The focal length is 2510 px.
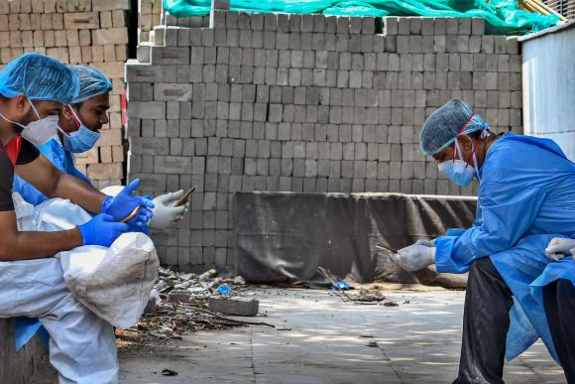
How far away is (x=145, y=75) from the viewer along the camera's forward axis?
2184 cm

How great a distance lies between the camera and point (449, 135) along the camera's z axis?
11.8 m

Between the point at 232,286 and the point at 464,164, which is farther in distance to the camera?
the point at 232,286

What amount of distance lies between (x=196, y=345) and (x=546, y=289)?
4828 mm

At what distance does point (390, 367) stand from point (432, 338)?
6.95 ft

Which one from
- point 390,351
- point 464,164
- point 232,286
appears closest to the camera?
point 464,164

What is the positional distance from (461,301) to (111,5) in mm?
5244

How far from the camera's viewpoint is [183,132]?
71.8 feet

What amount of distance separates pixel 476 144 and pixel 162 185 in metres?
10.1

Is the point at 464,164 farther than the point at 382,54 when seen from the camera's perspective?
No

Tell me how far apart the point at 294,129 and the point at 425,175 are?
1.26 metres

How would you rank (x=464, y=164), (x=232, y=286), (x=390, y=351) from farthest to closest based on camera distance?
(x=232, y=286), (x=390, y=351), (x=464, y=164)

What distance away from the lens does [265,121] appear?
22.1m

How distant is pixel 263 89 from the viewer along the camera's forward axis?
72.4ft

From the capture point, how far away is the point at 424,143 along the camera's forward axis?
1193 cm

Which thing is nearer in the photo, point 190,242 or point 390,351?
point 390,351

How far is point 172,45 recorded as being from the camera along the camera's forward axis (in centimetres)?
2192

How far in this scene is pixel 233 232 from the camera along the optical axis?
2200cm

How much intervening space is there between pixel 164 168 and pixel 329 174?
1.53m

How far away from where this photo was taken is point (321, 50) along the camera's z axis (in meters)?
22.2

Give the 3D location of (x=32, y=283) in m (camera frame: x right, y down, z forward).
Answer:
(-0.98, 0.35, 9.68)

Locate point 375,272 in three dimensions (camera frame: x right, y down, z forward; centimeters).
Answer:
(77, 70, 2201)

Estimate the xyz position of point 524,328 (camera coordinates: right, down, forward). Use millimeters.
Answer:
(1106, 638, 11689)
